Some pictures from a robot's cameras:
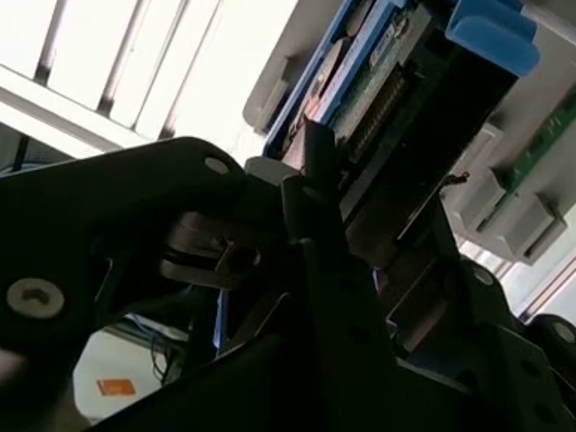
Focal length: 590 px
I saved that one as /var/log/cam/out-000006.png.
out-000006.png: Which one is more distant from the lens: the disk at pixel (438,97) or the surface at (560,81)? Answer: The surface at (560,81).
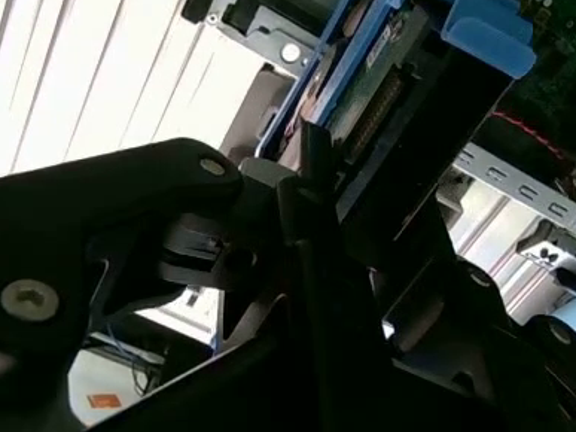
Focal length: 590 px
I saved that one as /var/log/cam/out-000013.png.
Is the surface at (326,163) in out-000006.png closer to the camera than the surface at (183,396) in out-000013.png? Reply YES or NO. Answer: NO.
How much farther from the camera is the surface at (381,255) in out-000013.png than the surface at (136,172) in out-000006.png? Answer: 3.5cm.
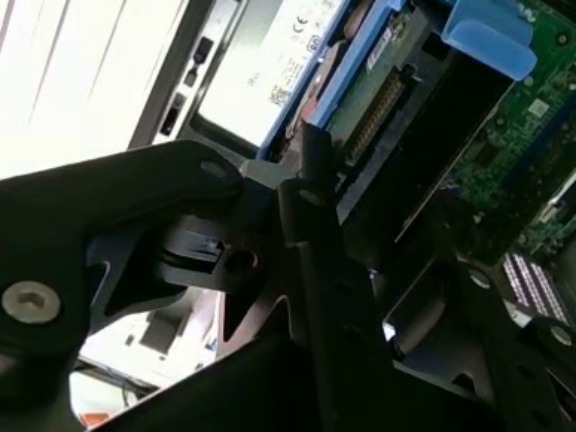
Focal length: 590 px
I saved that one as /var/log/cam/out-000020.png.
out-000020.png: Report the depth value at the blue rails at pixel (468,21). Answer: ~11.5cm.
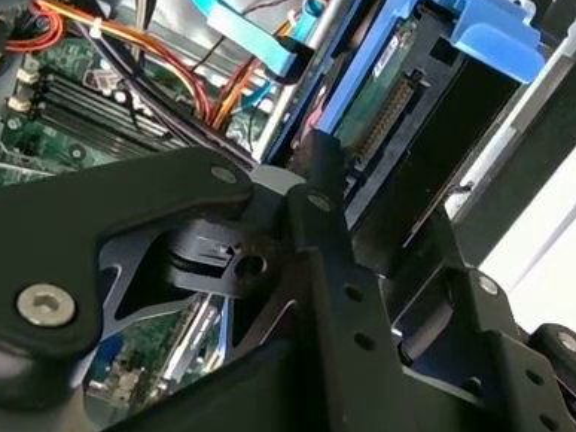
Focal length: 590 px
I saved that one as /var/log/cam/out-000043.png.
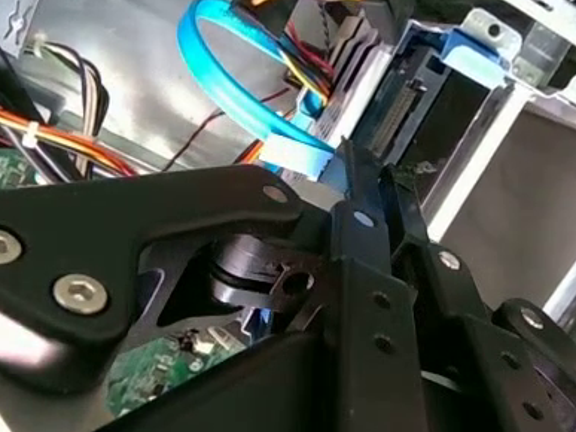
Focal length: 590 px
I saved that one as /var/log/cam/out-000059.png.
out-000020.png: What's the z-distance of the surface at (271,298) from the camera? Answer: ~9.9cm.
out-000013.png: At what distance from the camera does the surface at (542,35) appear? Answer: ~42.9cm.
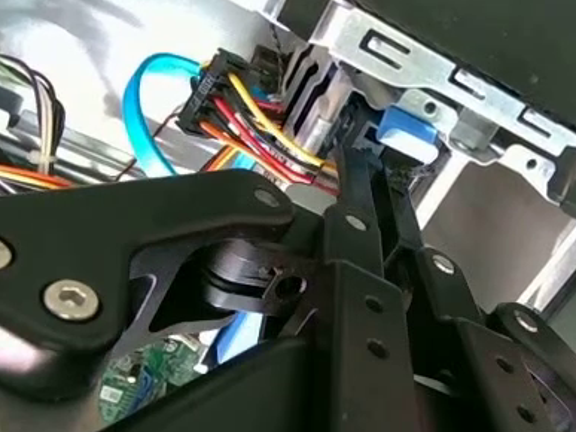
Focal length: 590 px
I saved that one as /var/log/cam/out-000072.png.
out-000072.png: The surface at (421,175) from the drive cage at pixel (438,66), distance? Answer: ~3.9cm.
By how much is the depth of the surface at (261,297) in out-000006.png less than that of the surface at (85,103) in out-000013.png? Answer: 39.7cm.
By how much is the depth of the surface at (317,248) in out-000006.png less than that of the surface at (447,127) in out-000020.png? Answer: 2.7cm.
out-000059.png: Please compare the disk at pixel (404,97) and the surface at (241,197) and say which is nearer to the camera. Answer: The surface at (241,197).
